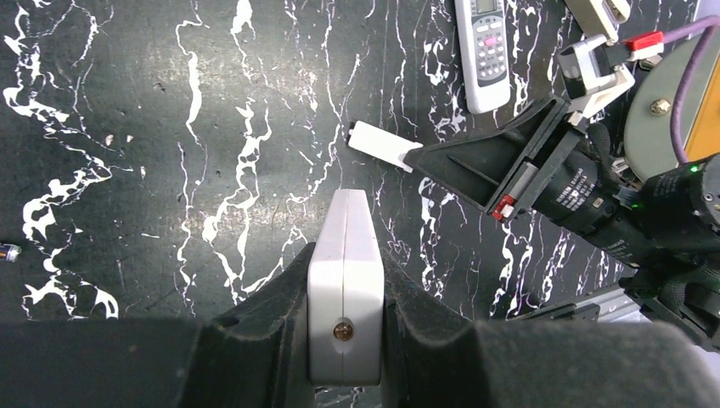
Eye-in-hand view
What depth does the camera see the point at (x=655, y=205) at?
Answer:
23.7cm.
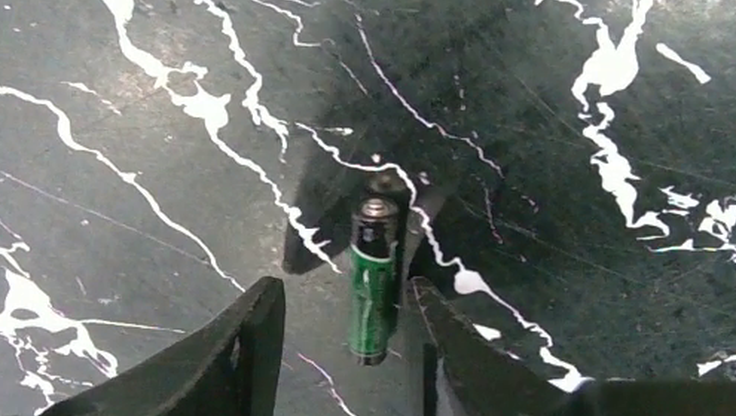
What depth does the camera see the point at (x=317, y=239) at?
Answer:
15.0cm.
